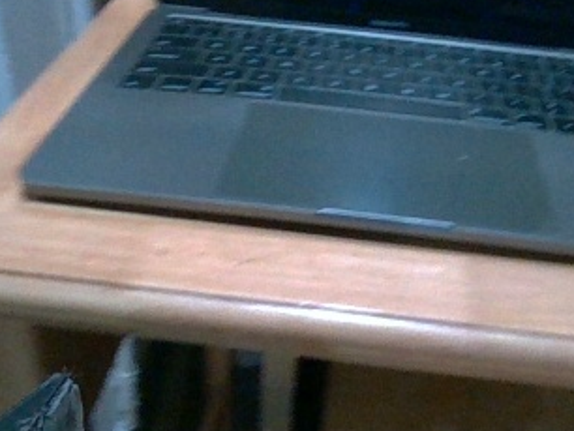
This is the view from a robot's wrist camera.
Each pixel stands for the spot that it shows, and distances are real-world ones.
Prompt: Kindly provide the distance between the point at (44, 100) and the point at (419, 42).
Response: 21.7 centimeters

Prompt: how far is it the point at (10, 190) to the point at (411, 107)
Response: 19.1 centimeters

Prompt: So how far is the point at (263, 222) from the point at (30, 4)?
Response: 37.3 centimeters

